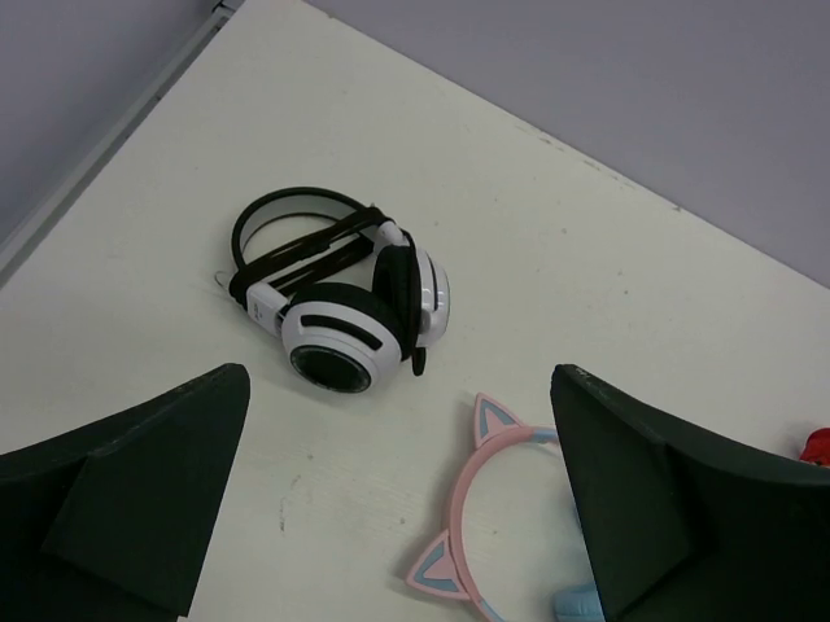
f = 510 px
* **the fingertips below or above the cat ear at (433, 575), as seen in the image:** above
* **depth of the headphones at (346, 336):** 37 cm
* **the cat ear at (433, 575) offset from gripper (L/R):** right by 2 cm
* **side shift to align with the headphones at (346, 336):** left by 5 cm
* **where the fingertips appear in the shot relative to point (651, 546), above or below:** above
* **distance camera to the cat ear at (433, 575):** 40 cm
